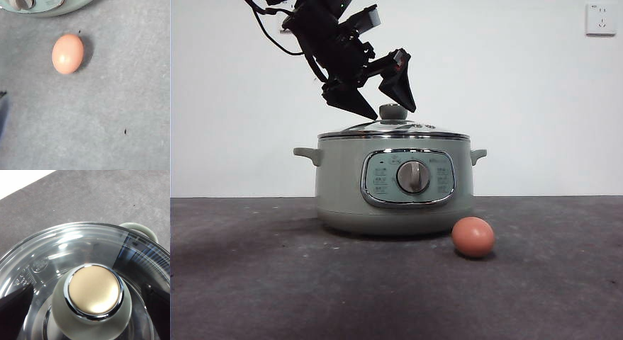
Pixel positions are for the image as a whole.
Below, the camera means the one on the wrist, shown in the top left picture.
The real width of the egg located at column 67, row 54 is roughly 4.4 centimeters.
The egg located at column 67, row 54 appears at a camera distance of 38.5 centimeters.
